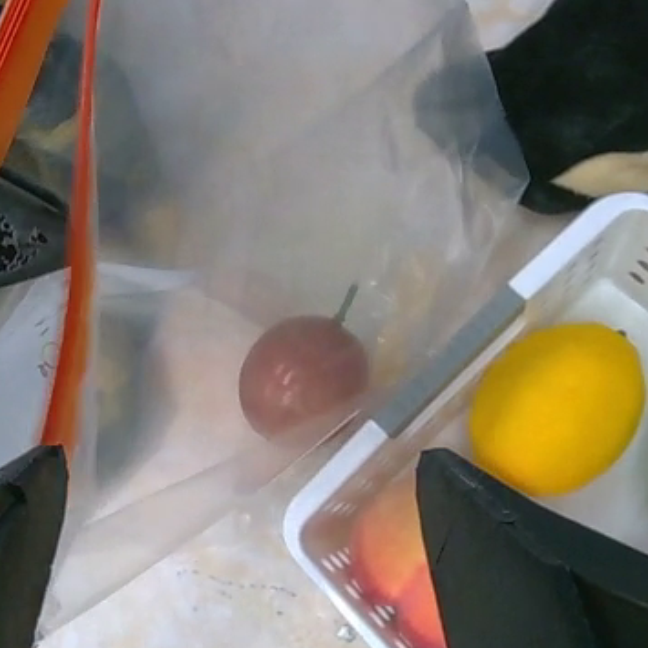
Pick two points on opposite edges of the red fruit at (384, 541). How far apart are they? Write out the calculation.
Physical span: about 4.6 cm
Opposite edges: (378, 496), (394, 605)
Span in pixels = sqrt((394 - 378)^2 + (605 - 496)^2) = 110 px
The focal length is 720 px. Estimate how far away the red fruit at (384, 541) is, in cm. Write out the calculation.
Distance from the camera = focal length * physical span / span in pixels = 720 * 4.6 / 110 = 30.1 cm
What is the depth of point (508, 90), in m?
0.31
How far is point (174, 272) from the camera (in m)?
0.42
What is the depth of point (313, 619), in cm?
37.6
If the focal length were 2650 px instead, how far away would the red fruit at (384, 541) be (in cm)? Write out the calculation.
Distance from the camera = focal length * physical span / span in pixels = 2650 * 4.6 / 110 = 110.8 cm
